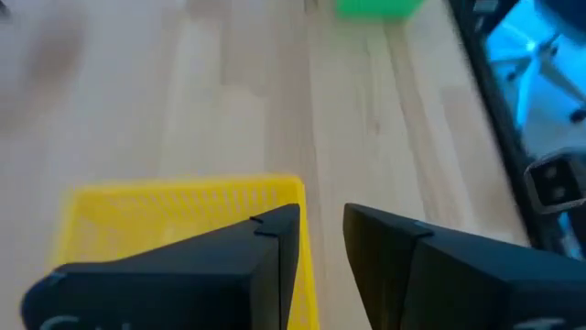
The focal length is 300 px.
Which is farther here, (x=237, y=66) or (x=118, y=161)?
(x=237, y=66)

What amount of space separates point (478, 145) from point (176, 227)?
1.038ft

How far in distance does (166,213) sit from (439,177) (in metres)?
0.258

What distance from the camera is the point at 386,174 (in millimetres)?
293

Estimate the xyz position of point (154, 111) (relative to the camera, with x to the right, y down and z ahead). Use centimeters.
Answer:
(-14.2, -5.7, 29.7)

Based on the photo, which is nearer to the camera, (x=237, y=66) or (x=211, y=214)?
(x=211, y=214)

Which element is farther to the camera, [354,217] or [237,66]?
[237,66]

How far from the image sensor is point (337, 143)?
11.89 inches

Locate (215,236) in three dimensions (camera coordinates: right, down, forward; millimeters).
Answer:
(-17, 15, 64)

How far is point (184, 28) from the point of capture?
0.348 m

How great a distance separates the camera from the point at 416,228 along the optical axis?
68 mm

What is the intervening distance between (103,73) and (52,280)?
13.56 inches

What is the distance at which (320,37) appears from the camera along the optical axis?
36.4 cm

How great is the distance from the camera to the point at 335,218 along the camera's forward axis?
0.882 ft

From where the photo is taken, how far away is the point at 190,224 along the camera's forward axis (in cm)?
25.1

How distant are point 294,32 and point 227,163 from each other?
192 mm

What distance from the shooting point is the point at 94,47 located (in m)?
0.323

